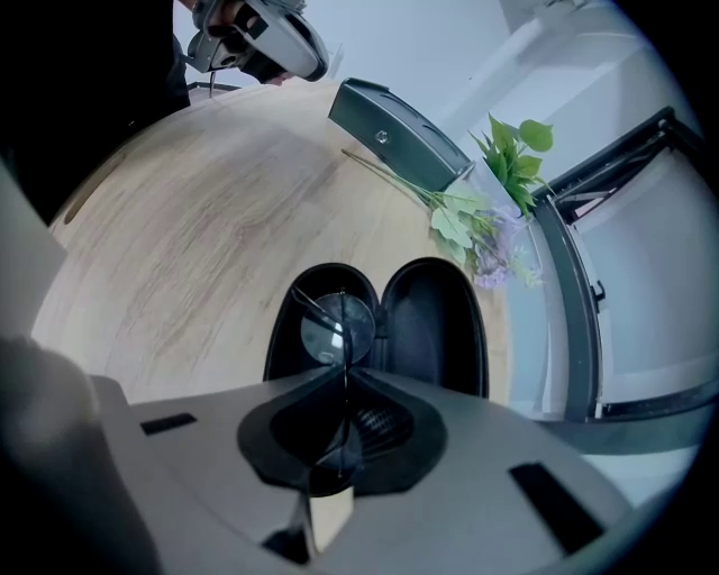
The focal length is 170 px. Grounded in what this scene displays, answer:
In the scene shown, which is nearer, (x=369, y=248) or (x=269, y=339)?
(x=269, y=339)

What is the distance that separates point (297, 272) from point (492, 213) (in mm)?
238

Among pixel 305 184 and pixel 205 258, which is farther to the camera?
pixel 305 184

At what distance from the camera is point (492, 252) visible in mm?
196

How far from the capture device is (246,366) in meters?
0.104

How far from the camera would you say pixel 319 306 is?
13.0cm

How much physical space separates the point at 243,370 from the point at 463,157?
43.8 cm

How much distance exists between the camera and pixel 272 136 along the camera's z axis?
0.173 metres

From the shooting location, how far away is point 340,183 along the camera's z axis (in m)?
0.190

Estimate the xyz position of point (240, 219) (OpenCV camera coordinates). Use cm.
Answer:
(-10.2, -6.1, 13.1)

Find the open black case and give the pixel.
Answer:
(436,327)

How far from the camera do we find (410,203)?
0.233 meters

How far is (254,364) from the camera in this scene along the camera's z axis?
10.7 centimetres

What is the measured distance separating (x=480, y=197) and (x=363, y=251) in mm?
181

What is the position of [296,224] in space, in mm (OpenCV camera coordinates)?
(-55, -60, 152)

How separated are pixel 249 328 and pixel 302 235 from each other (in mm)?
93

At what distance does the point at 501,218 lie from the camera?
16.1cm

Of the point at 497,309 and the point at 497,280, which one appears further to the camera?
the point at 497,309
